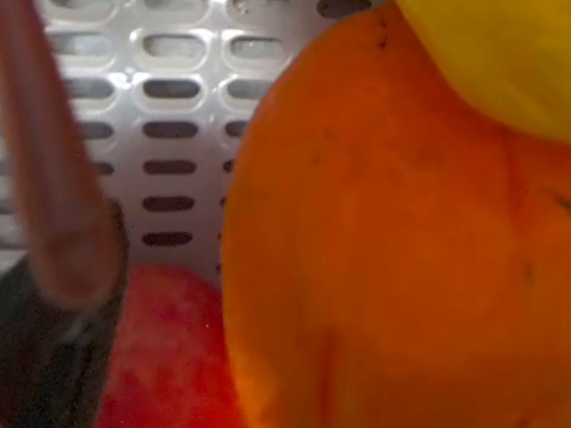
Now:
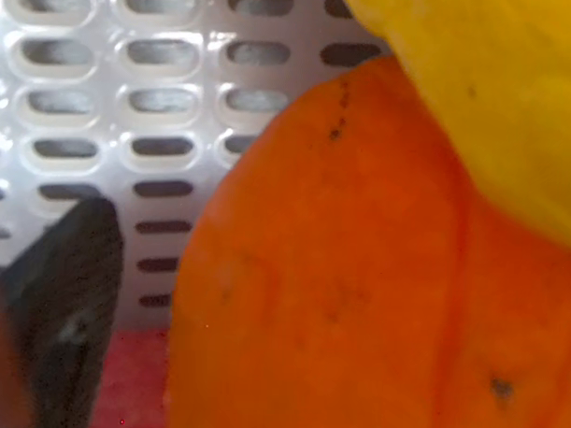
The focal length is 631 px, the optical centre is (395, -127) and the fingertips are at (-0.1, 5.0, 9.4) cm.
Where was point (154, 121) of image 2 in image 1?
[165, 65]
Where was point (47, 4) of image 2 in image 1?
out of view
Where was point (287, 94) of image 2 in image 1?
[286, 42]
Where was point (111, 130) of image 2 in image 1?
[126, 71]
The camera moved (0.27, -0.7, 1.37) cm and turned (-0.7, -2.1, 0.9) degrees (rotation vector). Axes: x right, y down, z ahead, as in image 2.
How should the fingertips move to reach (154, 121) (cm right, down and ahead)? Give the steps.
Match in image 1: (165, 65)
Lens distortion: small
Corrected for the turn = (165, 65) rotated by (0.7, 2.1, -0.9) degrees = (195, 58)
Disparity in y = 58 - 121 = -63 px
Pixels from centre = 58 - (-127) = 185 px
Depth = (focal length · move down - pixels from centre · move ahead) / disparity = (631 · (-0.7) - 185 · 1.37) / (-63) = (-441.7 - 253.45) / (-63) = -695.15 / (-63) = 11.0 cm
Right of the camera ≈ -4.2 cm
Down from the camera ≈ 4.1 cm
Offset = (right, down, depth) - fingertips = (-4.2, 4.1, 11.0) - (-0.1, 5.0, 9.4) = (-4.1, -0.9, 1.6) cm
Between the fingers? no
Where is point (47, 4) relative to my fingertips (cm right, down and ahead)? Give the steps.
Match in image 1: out of view, so can't triangulate
Depth by eye ≈ 9.8 cm
Right of the camera = (x - centre x) · depth / focal length = (47 - 395) · 9.8 / 631 = -5.4 cm
Down from the camera = (y - centre y) · depth / focal length = (4 - (-127)) · 9.8 / 631 = 2.0 cm
Offset = (right, down, depth) - fingertips = (-5.4, 2.0, 9.8) - (-0.1, 5.0, 9.4) = (-5.3, -3.0, 0.4) cm
Between the fingers? no
